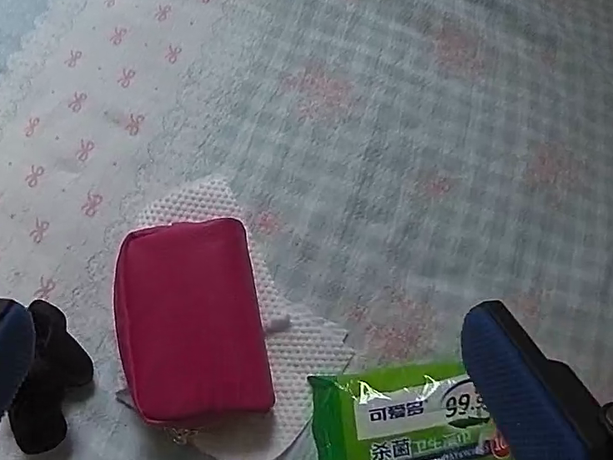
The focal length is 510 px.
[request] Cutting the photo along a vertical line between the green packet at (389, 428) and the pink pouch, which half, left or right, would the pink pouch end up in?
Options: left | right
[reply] left
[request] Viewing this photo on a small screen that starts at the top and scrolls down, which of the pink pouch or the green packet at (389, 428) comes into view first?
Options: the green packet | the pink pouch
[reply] the pink pouch
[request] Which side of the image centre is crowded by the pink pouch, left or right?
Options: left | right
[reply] left
